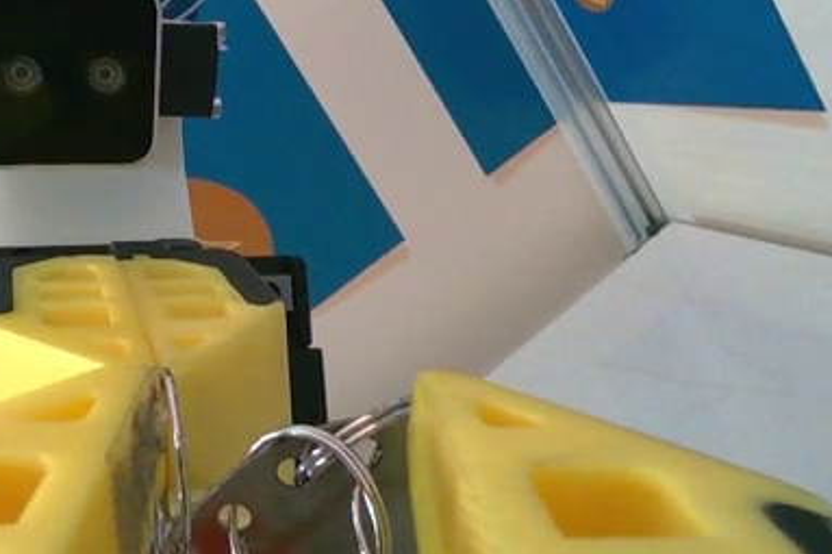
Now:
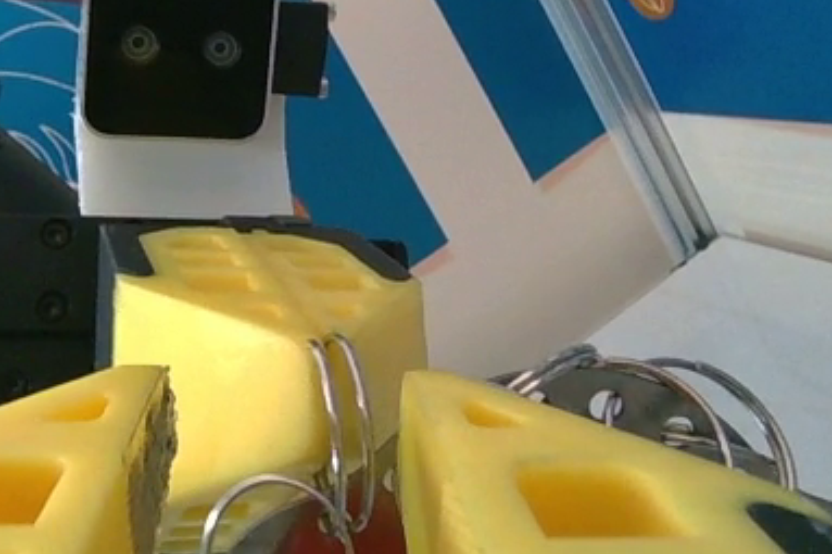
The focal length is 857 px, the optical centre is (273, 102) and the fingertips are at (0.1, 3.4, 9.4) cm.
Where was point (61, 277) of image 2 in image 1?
out of view
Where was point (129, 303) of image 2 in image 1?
out of view
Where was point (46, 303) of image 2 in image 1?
out of view
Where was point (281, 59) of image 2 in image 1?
[171, 82]
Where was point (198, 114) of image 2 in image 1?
[87, 140]
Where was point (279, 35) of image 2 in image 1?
[164, 59]
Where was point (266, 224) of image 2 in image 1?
[150, 249]
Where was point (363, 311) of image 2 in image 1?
[212, 341]
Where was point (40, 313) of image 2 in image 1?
out of view
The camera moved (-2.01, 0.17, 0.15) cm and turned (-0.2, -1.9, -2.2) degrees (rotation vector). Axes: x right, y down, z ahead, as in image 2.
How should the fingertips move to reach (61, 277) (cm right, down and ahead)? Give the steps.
Match in image 1: out of view, so can't triangulate
Estimated depth ≈ 17.5 cm
Right of the camera = (x - centre x) × depth / focal length = (61 - 273) × 17.5 / 857 = -4.3 cm
Down from the camera = (y - centre y) × depth / focal length = (277 - 102) × 17.5 / 857 = 3.6 cm
From the fingertips = (right, down, depth) - fingertips = (-4.3, 3.6, 17.5) - (0.1, 3.4, 9.4) = (-4.4, 0.2, 8.1) cm
Between the fingers? no
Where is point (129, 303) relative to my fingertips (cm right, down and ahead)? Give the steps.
Match in image 1: out of view, so can't triangulate
Estimated depth ≈ 12.3 cm
Right of the camera = (x - centre x) × depth / focal length = (129 - 273) × 12.3 / 857 = -2.1 cm
Down from the camera = (y - centre y) × depth / focal length = (303 - 102) × 12.3 / 857 = 2.9 cm
From the fingertips = (right, down, depth) - fingertips = (-2.1, 2.9, 12.3) - (0.1, 3.4, 9.4) = (-2.2, -0.5, 2.9) cm
Between the fingers? no
